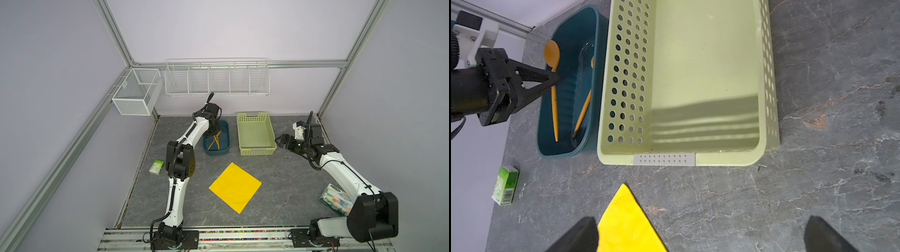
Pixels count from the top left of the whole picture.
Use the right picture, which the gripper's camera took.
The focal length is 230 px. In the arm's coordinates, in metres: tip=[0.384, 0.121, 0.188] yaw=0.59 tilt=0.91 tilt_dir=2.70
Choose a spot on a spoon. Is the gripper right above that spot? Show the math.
Spoon: pixel (552, 56)
Spot straight below the gripper: (793, 191)
Offset right in the picture ≈ -0.371 m
Offset up in the picture ≈ 0.204 m
Picture right, in the arm's axes = (cos(yaw), sin(yaw)) = (cos(0.59), sin(0.59)) = (0.831, 0.556)
Picture up, in the arm's axes = (-sin(yaw), cos(yaw)) = (-0.556, 0.831)
Move = offset right · picture right + offset up · picture up = -0.371 · (0.831, 0.556) + 0.204 · (-0.556, 0.831) = (-0.422, -0.037) m
Goal = tip + move = (0.384, 0.121) + (-0.422, -0.037) = (-0.038, 0.084) m
Length of the move = √((-0.422)² + (-0.037)²) = 0.424 m
Lined up (within 0.02 m)? 0.424 ≥ 0.02, so no
